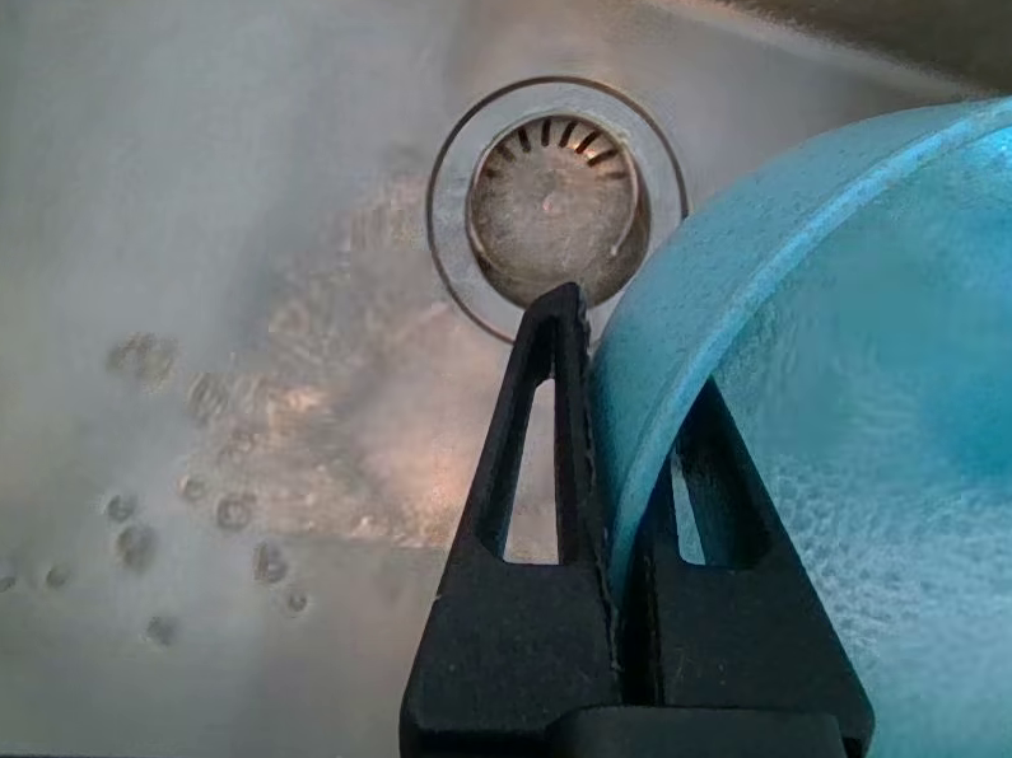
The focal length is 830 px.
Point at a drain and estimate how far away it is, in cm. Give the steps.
Pixel: (555, 193)
Opposite edges: (467, 311), (623, 99)
Size in pixels = √((623 − 467)² + (311 − 99)²) = 263 px
True size ≈ 11.0 cm
Depth = focal length × true size ÷ size in pixels = 830 × 11.0 ÷ 263 = 34.7 cm
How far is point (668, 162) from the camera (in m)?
0.35
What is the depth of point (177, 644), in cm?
30.6
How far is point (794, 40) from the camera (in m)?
0.36
